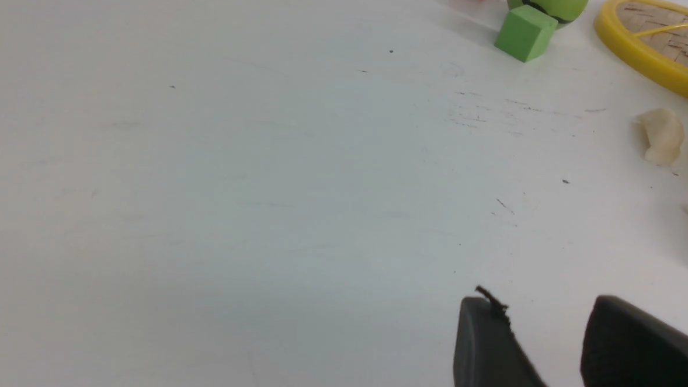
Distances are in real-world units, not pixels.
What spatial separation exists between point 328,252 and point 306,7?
0.917 feet

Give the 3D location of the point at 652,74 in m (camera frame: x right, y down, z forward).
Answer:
(0.292, -0.113, 0.507)

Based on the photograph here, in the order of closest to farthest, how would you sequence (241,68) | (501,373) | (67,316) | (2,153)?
(501,373) → (67,316) → (2,153) → (241,68)

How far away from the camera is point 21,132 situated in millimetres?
282

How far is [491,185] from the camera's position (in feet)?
1.10

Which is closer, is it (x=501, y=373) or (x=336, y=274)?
(x=501, y=373)

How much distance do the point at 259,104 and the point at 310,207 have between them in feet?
0.32

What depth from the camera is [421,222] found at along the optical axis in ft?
0.97

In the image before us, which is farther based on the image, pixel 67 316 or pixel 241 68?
pixel 241 68

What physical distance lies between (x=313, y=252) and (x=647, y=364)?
0.18 meters

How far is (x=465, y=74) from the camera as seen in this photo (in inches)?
17.27

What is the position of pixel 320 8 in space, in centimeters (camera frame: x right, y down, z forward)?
(-2.1, -16.5, 47.3)

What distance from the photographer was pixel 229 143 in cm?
31.2

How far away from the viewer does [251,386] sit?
0.21 metres

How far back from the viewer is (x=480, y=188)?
331mm

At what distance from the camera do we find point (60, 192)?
25.8 centimetres

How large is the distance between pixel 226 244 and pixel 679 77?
454mm

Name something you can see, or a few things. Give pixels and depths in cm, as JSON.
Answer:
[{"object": "dumpling", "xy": [662, 135], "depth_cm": 41.6}]
